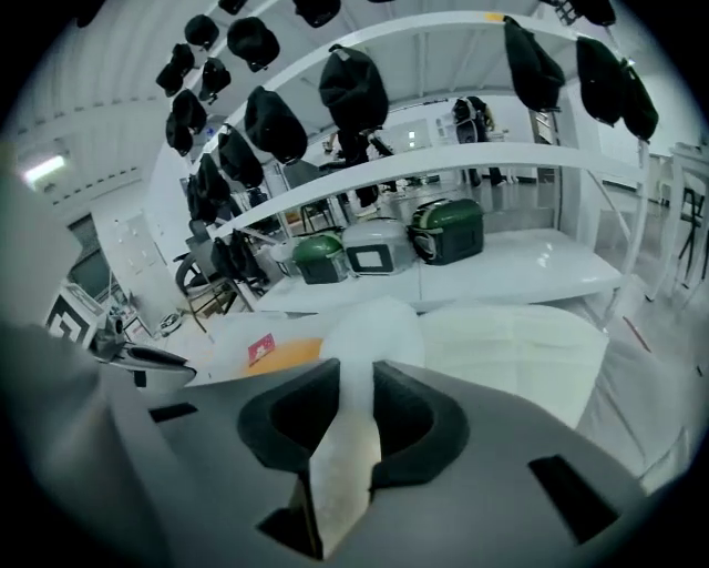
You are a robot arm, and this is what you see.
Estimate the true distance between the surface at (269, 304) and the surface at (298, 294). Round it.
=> 8 in
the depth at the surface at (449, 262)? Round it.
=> 28 in
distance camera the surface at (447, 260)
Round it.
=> 27 in
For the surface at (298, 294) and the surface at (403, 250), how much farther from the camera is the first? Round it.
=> 7 in
